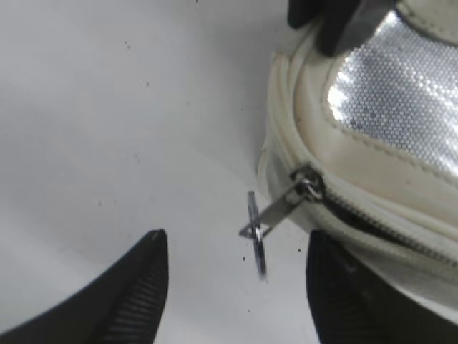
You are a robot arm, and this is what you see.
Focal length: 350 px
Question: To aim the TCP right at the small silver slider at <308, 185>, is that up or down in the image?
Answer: Up

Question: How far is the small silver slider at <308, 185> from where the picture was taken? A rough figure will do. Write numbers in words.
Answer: Ten centimetres

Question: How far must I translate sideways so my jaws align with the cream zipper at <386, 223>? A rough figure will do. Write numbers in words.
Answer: Right: four centimetres

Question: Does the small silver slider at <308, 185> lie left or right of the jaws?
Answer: Right

